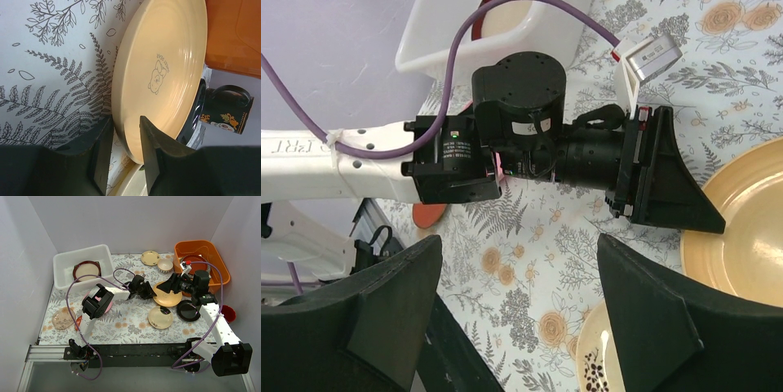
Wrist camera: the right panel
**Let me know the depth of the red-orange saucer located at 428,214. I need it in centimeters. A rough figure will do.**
62

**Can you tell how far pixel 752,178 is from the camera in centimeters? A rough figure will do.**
29

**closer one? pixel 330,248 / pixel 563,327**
pixel 563,327

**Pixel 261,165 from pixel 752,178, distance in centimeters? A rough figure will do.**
43

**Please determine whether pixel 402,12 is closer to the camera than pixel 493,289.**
no

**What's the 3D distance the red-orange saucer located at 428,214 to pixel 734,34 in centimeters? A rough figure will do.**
54

